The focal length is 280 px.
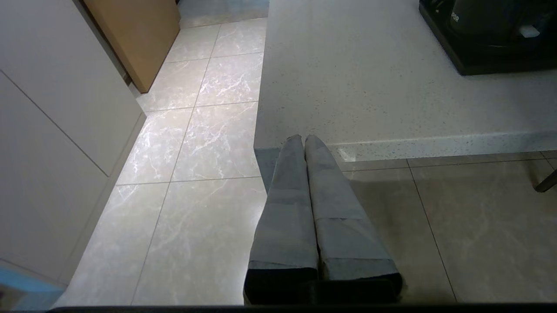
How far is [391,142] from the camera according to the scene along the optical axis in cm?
36.9

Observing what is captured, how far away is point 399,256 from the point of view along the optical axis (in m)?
1.128

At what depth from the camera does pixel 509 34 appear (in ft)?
1.408

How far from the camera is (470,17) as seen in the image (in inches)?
17.85

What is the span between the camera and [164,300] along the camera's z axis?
109.2cm

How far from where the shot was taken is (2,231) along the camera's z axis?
973mm
